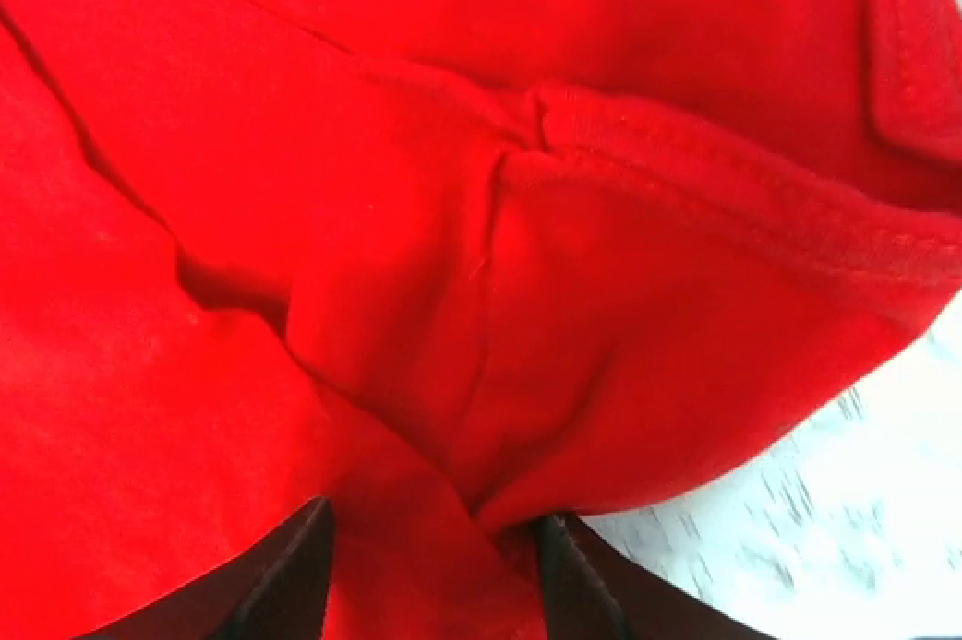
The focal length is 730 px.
How far in the gripper's pointing direction does the red cloth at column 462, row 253 lie beyond the fingertips? Answer in a sentence.
The forward distance from the fingertips along the tool axis to the red cloth is 0.025 m.
If I wanted my jaws lined up with the red cloth, how far would I slide sideways? Answer in a sentence.
The left/right gap between the gripper fingers and the red cloth measures 0.005 m to the right.
